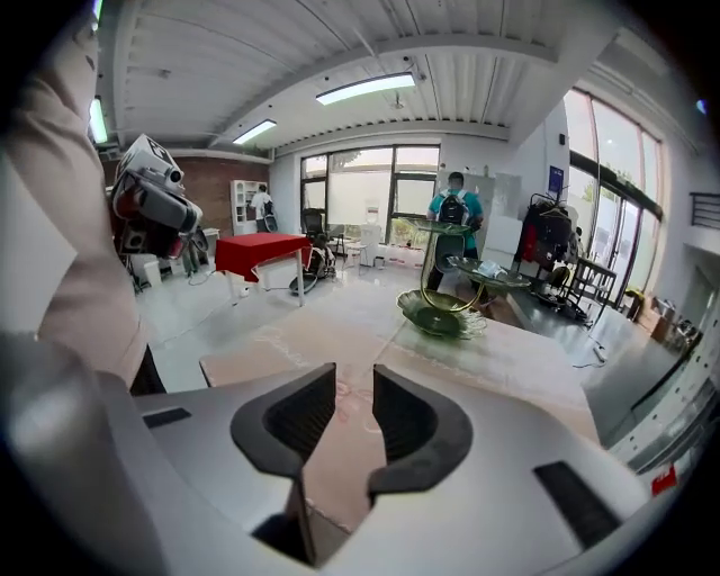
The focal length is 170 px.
Question: Could you figure out which of the red-covered table at [264, 251] and the green tiered dish stand at [439, 316] is farther away?
Answer: red-covered table

Question: How far does pixel [352, 140] sit from the red-covered table at [264, 251] (m)? No need to be exact. Digits only.
Answer: 3.4

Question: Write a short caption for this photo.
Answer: A robot gripper reaches over a table in a bright, white-walled room with people in the background.

Question: Pick the farther one: pixel [354, 180] or pixel [352, 140].
Answer: pixel [354, 180]

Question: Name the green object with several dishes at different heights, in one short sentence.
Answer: It is a tiered serving stand.

Question: Distance of pixel [485, 299] from the lens (m)? No need to be exact. Digits only.
Answer: 1.8

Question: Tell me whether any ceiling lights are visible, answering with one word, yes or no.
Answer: Yes

